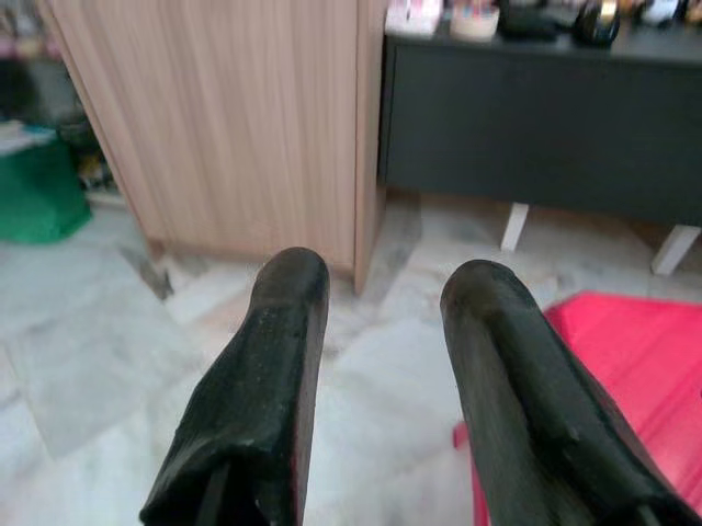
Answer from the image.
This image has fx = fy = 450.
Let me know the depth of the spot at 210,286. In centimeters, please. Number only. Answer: 115.3
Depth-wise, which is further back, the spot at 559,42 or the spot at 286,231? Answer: spot at 286,231
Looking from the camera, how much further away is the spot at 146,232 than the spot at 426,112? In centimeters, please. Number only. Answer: 19.9
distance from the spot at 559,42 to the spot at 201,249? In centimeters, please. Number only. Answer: 93.0
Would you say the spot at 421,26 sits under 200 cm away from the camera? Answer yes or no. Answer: yes
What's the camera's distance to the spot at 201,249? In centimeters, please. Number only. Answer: 114.6
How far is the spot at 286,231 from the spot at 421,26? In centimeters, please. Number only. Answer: 51.0
